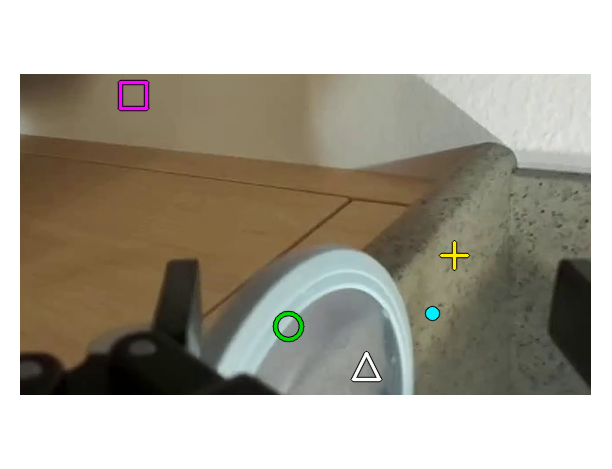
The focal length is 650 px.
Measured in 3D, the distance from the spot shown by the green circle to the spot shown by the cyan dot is 0.177 meters.
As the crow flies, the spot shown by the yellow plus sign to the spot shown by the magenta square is 0.414 meters.
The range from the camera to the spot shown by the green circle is 0.244 meters.
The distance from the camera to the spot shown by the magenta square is 0.681 meters.
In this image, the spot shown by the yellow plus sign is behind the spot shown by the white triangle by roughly 0.090 meters.
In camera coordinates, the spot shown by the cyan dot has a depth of 0.400 meters.
